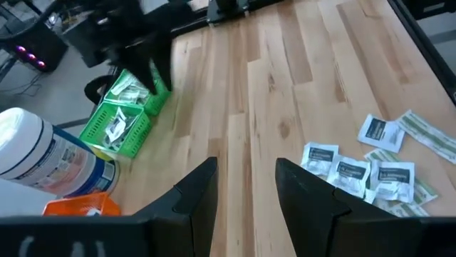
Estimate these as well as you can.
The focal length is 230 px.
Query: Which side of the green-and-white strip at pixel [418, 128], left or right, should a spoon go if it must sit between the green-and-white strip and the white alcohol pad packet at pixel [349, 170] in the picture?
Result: Left.
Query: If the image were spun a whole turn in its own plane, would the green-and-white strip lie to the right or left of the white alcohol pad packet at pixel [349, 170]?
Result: Right.
